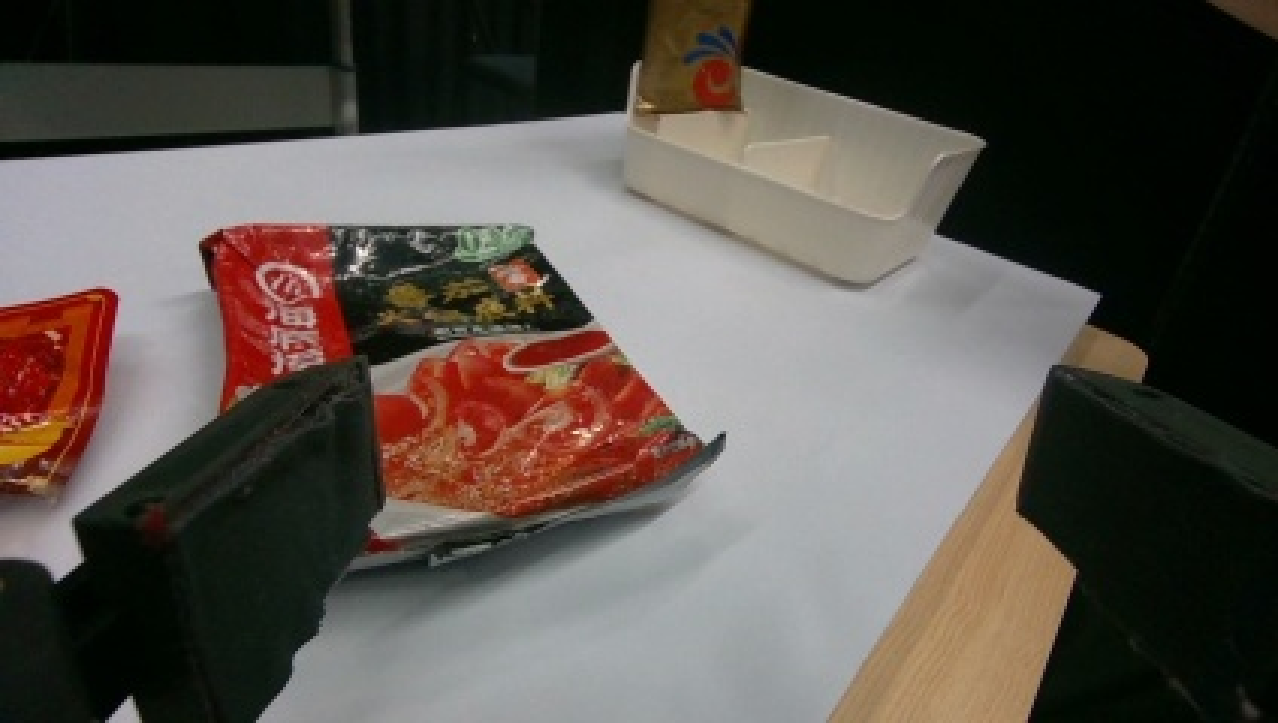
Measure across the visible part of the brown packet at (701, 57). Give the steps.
True span ≈ 7.2 cm
Endpoints: (643, 57), (739, 57)
Apparent span = 739 − 643 = 96 px
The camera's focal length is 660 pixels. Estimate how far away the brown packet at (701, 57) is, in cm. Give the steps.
Distance = focal length × true span ÷ apparent span = 660 × 7.2 ÷ 96 = 49.5 cm
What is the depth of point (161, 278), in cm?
29.8
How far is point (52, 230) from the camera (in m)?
0.316
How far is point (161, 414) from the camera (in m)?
0.227
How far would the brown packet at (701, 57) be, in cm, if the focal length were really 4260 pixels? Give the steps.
Distance = focal length × true span ÷ apparent span = 4260 × 7.2 ÷ 96 = 319.5 cm
